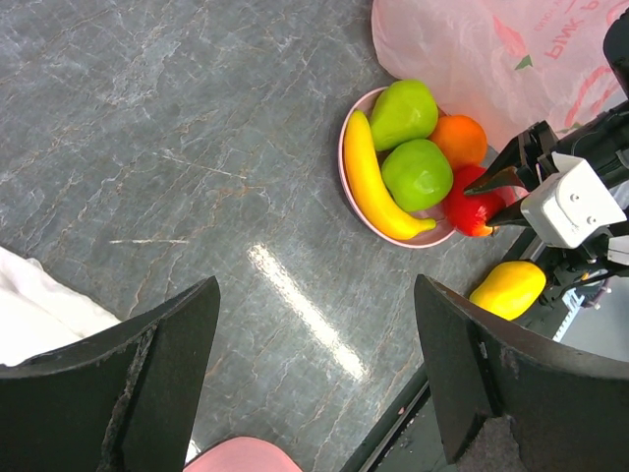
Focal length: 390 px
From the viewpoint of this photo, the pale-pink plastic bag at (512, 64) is 408 millimetres away.
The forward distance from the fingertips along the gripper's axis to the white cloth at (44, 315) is 62 millimetres.
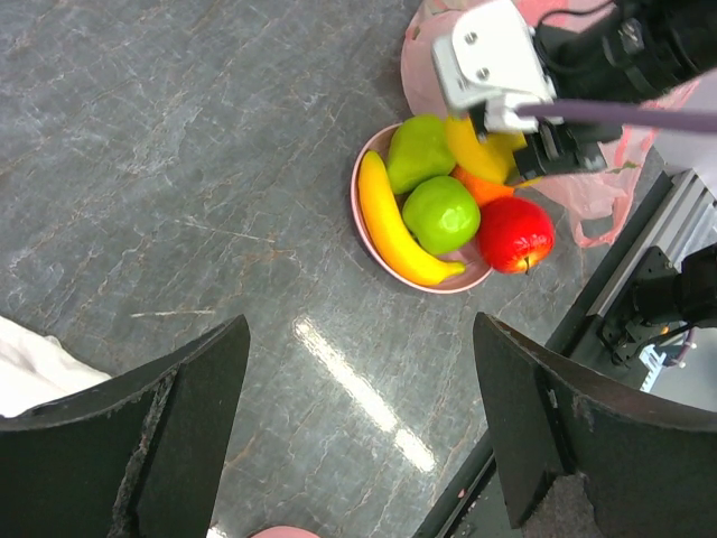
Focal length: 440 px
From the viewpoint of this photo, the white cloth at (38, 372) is 320 millimetres away.
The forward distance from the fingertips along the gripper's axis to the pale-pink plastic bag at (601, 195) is 276 millimetres.
